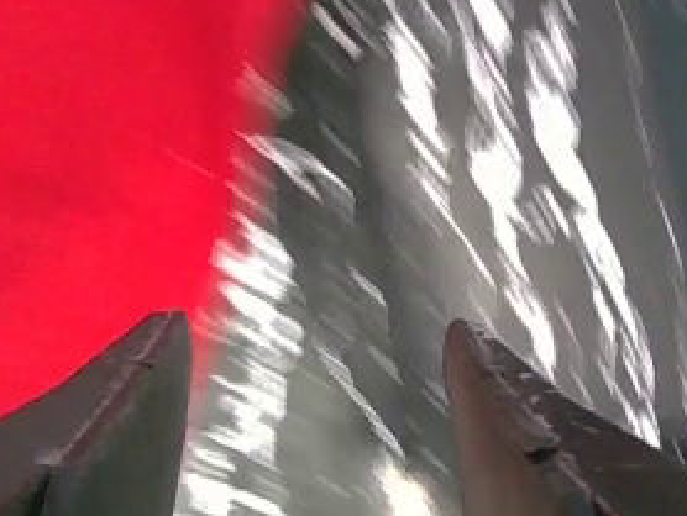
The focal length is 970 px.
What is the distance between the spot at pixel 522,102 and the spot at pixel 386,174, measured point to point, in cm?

Going straight from the spot at pixel 522,102 to the spot at pixel 386,174 covers 8.3 cm.

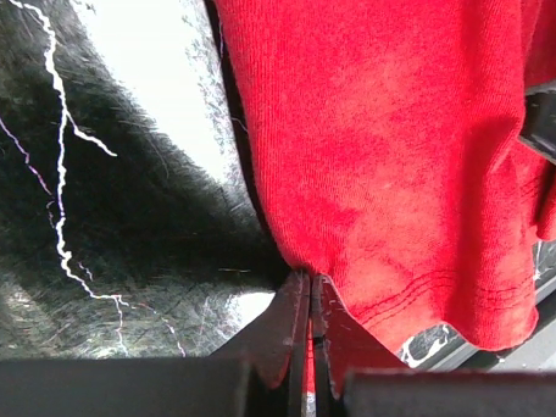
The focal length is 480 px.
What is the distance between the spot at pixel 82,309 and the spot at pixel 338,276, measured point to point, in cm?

Going straight from the spot at pixel 82,309 to the spot at pixel 338,276 covers 7.3 cm.

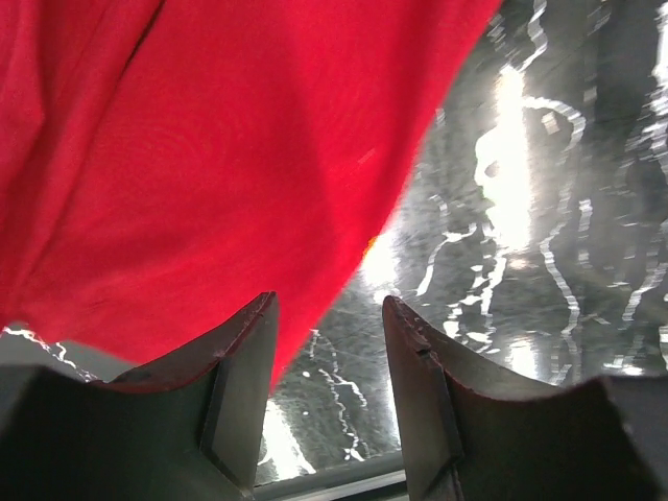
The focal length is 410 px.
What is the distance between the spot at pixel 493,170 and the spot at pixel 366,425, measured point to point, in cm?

Going straight from the spot at pixel 493,170 to the spot at pixel 366,425 covers 17.9 cm.

